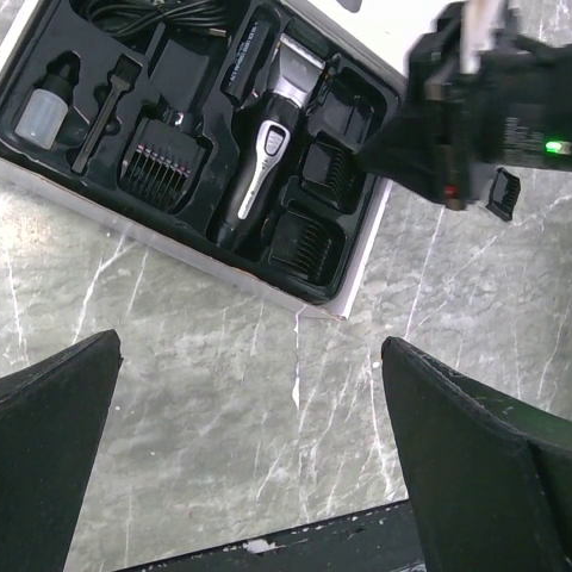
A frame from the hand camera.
If I add a logo on one half, which half keeps it off the small bottle at (45, 112), right or left?
right
If the small bottle at (45, 112) gets towed away from the middle of the image, which side goes last, right or left?
right
Would tapping the thin brush at (128, 70) from the left move it closer to the middle of the image?
yes
If the camera were level and pointing due south, would the thin brush at (128, 70) be toward the east or west?
east
